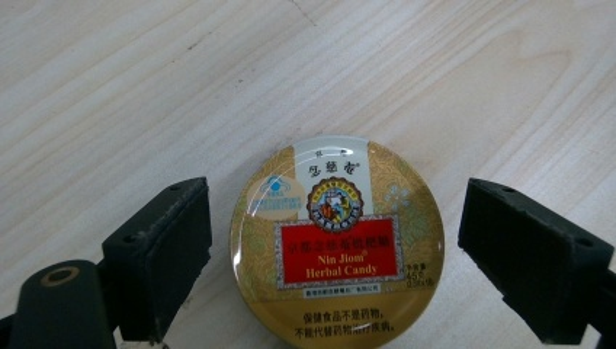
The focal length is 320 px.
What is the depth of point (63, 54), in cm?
13.4
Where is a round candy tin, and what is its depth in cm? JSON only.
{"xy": [339, 249], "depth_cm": 10.1}
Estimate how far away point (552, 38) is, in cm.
13.9
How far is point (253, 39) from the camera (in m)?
0.136
